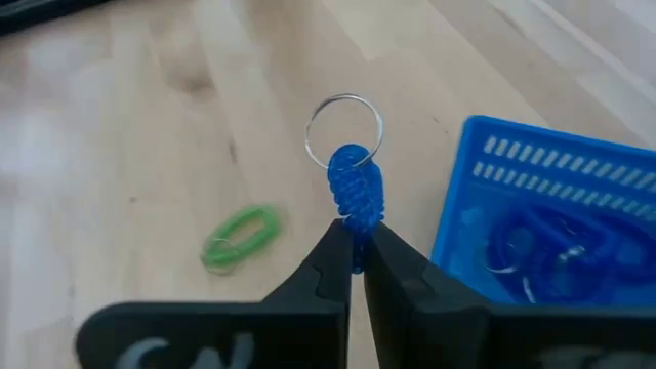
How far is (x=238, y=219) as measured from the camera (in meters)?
0.241

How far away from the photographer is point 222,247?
23.3cm

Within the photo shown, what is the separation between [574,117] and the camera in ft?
0.832

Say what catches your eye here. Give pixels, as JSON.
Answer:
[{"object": "blue spring keychain", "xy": [355, 190]}]

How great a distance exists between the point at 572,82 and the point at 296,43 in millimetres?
245

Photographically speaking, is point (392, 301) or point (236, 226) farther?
point (236, 226)

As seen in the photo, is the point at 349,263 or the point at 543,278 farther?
the point at 543,278

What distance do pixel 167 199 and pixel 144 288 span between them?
2.67 inches

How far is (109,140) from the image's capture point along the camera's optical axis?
29.4cm

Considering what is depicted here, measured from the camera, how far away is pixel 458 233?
218mm

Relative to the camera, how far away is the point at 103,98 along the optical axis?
1.051 feet

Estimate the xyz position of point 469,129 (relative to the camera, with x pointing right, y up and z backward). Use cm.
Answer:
(8.4, 3.1, -19.3)

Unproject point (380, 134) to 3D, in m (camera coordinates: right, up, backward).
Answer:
(0.042, 0.037, -0.258)

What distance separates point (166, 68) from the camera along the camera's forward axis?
1.087 ft

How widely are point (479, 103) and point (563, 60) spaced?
0.088 meters

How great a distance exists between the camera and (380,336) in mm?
83

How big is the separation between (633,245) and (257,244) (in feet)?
0.770

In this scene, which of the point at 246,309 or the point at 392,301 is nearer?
the point at 246,309
